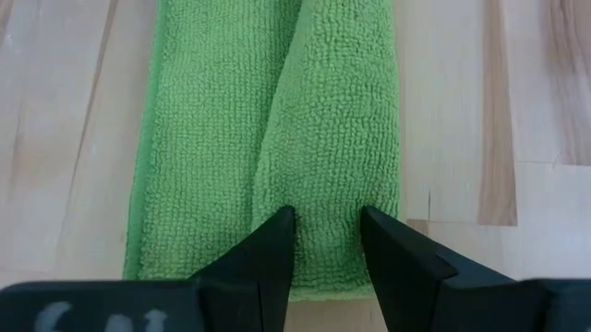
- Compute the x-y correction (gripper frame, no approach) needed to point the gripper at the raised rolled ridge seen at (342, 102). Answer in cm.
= right 0.6, then up 4.1
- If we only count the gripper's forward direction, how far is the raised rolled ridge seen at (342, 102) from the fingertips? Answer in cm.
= 1.3
